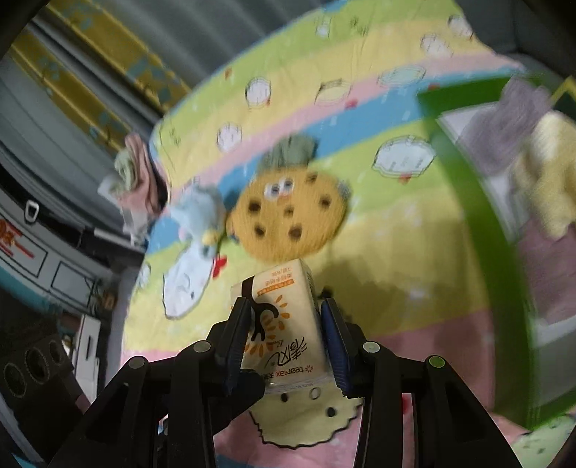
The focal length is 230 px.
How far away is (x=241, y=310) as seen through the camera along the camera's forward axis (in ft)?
0.34

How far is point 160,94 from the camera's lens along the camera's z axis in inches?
30.86

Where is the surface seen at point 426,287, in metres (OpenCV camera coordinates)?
(0.106, 0.040, 0.148)

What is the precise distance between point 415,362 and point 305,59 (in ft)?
1.87

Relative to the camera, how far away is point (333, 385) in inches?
5.57

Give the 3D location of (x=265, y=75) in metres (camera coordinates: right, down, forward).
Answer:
(-0.051, -0.380, 0.445)

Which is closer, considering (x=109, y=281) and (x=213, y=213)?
(x=213, y=213)

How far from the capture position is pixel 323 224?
216 mm

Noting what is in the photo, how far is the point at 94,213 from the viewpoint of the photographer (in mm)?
1217

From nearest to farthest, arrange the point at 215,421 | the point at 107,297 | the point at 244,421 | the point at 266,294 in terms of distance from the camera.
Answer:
1. the point at 215,421
2. the point at 266,294
3. the point at 244,421
4. the point at 107,297

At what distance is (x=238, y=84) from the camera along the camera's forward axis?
0.47 m

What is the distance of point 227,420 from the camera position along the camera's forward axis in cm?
6.8

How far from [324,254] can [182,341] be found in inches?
9.33

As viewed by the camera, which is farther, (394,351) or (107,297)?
(107,297)

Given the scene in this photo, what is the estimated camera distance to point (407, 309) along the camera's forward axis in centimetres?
14.9

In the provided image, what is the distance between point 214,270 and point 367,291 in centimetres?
22.4

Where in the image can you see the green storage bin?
(482,230)

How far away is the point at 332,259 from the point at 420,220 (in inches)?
3.60
